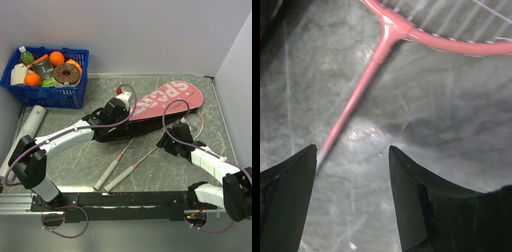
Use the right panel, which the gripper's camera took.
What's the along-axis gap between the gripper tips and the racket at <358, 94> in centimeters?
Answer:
In the pointing direction, the distance still to close between the jaws and the racket at <358, 94> is 3.5 cm.
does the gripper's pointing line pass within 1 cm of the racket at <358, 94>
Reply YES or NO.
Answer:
NO
